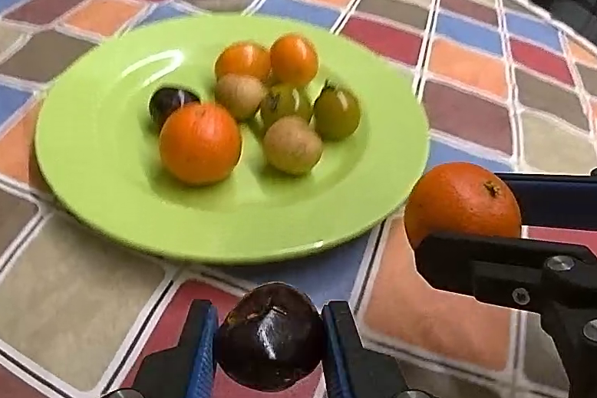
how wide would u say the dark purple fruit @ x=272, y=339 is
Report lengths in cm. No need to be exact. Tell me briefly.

Measured across, the dark purple fruit @ x=272, y=339 comes to 3 centimetres.

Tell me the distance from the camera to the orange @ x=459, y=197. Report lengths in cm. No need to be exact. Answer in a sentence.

The distance from the camera to the orange @ x=459, y=197 is 14 centimetres.

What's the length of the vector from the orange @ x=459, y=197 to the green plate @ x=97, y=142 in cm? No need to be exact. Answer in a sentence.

The distance of the orange @ x=459, y=197 from the green plate @ x=97, y=142 is about 18 centimetres.

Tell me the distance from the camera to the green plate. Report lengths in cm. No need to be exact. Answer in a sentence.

From the viewpoint of this photo, the green plate is 24 centimetres away.

